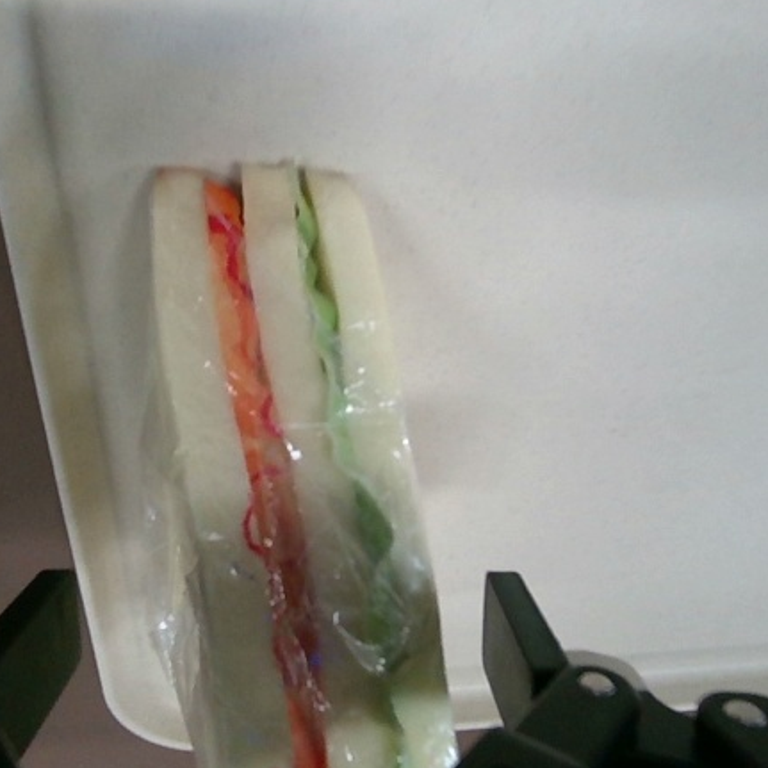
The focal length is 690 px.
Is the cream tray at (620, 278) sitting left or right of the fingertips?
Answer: Right, no doubt.
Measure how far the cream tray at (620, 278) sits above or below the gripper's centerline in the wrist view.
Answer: 70 mm up in the tool frame.
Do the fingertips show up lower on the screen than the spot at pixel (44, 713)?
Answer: No.
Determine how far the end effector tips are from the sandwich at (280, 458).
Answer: Around 39 mm to the sandwich at (280, 458).
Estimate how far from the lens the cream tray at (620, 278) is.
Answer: Around 189 mm.
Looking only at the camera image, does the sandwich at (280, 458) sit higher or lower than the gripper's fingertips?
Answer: The sandwich at (280, 458) is higher in the camera image.
